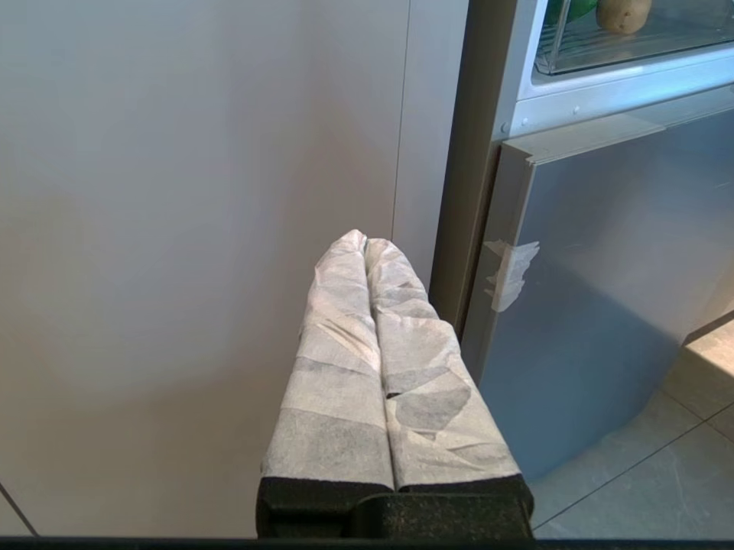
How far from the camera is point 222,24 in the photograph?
0.373 metres

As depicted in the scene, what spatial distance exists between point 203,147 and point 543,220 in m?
0.375

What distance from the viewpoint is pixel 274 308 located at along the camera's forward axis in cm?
55.4

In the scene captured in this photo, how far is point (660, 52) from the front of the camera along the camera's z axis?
2.218 feet

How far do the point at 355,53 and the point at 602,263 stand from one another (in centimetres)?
45.8

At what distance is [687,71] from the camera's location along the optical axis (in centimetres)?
70.2

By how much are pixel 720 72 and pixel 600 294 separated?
34.2cm

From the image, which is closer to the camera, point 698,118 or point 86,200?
point 86,200

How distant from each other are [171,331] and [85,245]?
131 mm

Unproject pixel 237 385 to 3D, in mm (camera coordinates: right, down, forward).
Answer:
(-157, 132, 589)

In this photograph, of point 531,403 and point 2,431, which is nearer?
point 2,431

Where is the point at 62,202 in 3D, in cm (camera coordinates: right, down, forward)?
(-24.0, -5.7, 37.4)

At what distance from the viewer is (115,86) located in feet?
1.161

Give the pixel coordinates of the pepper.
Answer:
(576,11)

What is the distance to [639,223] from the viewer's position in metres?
0.707

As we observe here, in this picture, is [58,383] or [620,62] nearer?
[58,383]

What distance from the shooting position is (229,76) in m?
0.395

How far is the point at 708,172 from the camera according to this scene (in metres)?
0.734
